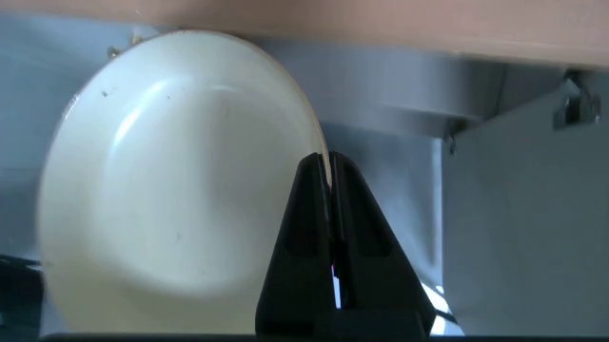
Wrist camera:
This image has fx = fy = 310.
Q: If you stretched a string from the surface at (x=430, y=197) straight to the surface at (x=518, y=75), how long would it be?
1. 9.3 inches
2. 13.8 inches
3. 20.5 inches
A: 3
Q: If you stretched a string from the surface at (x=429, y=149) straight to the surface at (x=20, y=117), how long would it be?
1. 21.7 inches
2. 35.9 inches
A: 2
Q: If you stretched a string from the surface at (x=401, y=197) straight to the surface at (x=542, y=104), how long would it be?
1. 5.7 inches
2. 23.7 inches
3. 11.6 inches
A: 2
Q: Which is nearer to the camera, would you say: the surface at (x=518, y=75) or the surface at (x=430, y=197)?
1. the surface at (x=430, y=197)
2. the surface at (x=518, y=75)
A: 2
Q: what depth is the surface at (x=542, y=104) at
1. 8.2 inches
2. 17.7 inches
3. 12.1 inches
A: 3
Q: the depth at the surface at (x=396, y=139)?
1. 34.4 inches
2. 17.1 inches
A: 1
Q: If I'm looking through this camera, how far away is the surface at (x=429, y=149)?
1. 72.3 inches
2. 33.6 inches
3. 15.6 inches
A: 2
